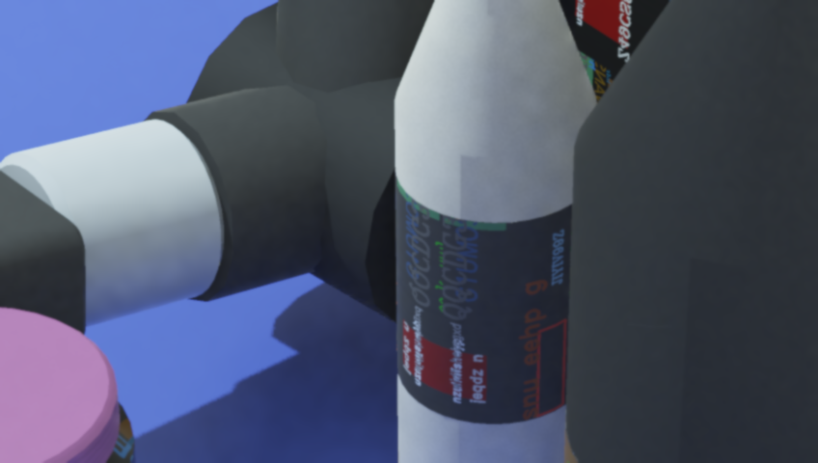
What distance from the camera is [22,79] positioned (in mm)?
1161

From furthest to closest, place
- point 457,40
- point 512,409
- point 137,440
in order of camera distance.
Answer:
point 137,440 → point 512,409 → point 457,40

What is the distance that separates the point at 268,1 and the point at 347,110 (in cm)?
27.6

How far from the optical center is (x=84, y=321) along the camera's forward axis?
2.926ft

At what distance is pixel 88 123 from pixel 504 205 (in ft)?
1.00

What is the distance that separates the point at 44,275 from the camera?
2.872 ft

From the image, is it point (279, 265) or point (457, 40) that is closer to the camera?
point (457, 40)

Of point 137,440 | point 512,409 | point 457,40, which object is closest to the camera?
point 457,40

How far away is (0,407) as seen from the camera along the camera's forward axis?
772 millimetres

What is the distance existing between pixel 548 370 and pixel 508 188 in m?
0.07

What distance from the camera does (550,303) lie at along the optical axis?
0.90 meters

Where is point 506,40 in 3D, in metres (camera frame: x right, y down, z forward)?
(0.028, -0.054, 0.851)

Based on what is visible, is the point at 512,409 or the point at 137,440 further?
the point at 137,440

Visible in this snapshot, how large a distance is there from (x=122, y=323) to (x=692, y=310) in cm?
40.2

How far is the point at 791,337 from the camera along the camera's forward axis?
659 mm

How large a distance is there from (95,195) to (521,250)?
13.1cm

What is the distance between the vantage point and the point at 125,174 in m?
0.91

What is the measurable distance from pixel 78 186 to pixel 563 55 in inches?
6.04

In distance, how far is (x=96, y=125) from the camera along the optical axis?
3.716 ft

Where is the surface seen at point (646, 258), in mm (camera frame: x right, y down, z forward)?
(53, 6, 660)

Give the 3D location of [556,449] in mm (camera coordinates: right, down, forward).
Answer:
(46, 68, 930)

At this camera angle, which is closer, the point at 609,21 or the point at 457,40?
the point at 457,40

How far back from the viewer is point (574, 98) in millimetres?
867
